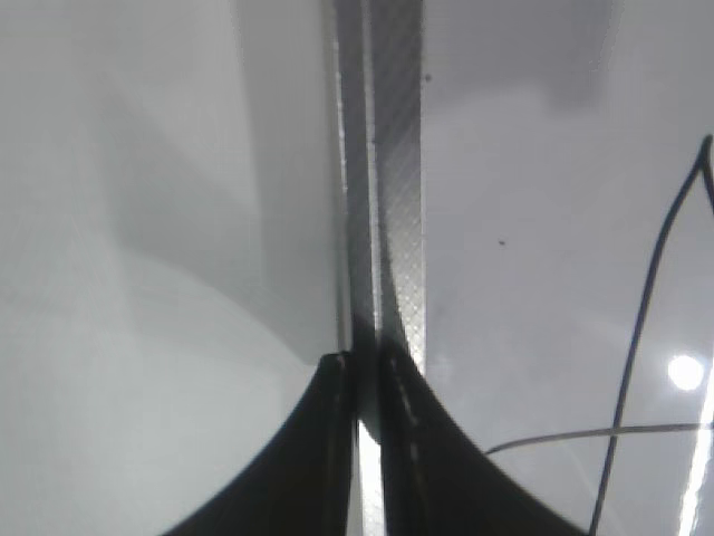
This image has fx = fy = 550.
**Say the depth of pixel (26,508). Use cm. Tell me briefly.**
The camera is 18 centimeters from pixel (26,508).

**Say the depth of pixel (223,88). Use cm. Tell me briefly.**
The camera is 14 centimeters from pixel (223,88).

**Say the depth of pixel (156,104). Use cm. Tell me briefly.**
The camera is 14 centimeters from pixel (156,104).

